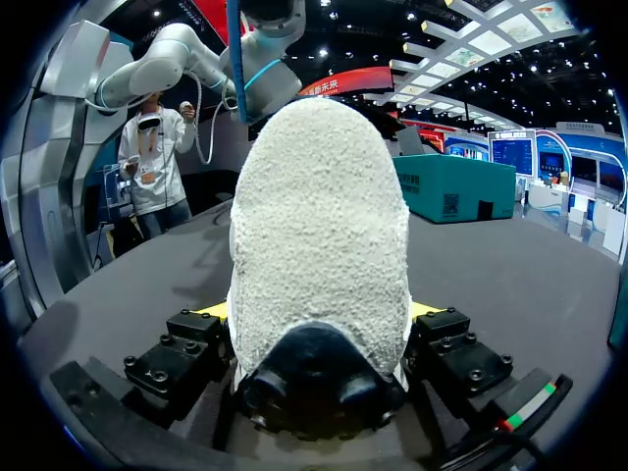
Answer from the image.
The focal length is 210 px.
Prompt: Work out how far the point at (360, 212) is from the camera's viewpoint.
Response: 6.3 cm

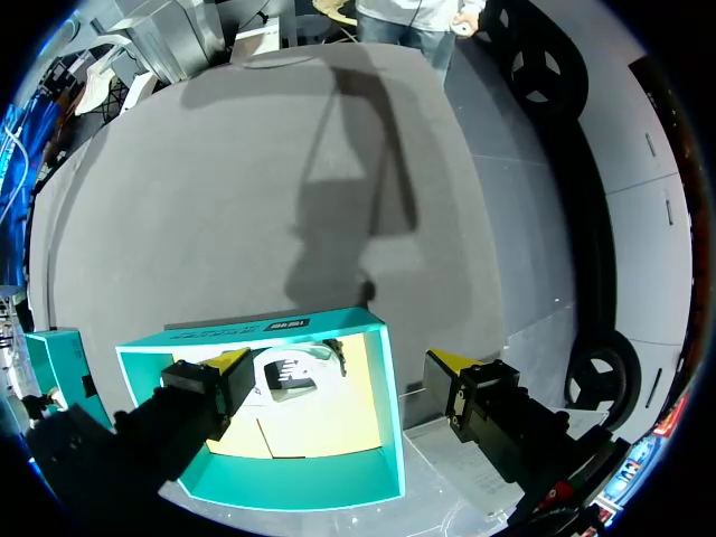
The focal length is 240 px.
Prompt: Work out how far the point at (543, 332) is from the camera's viewpoint.
Response: 129.6 cm

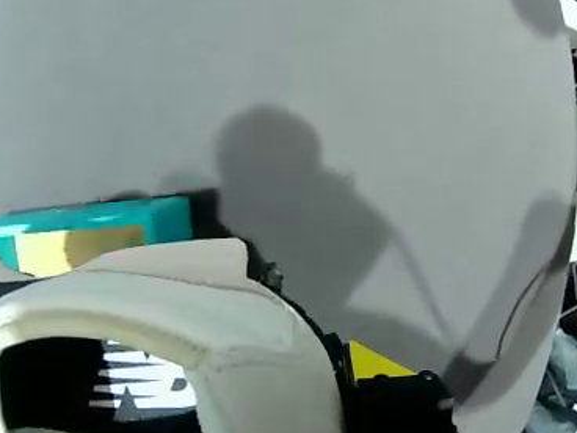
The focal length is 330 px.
Prompt: Work out how far the point at (508, 312) is from the camera's viewpoint.
Response: 44.0 cm

